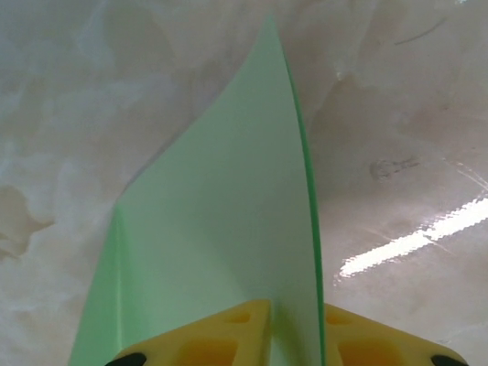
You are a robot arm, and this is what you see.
Which way is the green paper @ x=212, y=232 from the fingertips, left or right, and how far?
A. right 2.8 cm
B. left 2.8 cm
Answer:
B.
Ignoring left-right and up-down, how far ahead of the fingers along the gripper's axis is the green paper @ x=212, y=232?
A. 4.5 cm
B. 8.3 cm
C. 2.4 cm
D. 1.3 cm
Answer:
A.
